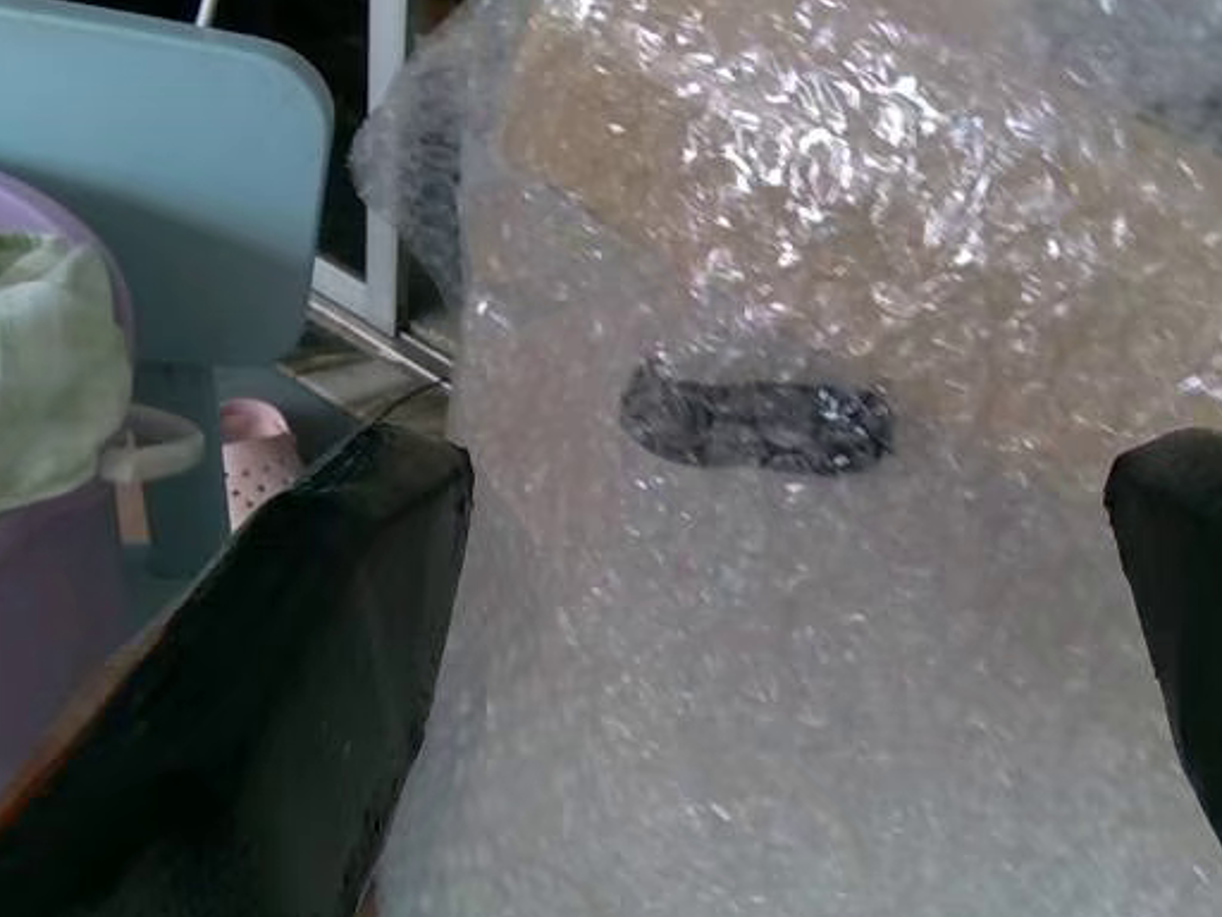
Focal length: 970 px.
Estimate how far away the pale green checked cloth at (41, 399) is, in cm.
33.6
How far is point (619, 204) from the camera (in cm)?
18.3
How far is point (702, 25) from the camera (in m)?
0.17
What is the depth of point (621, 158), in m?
0.18
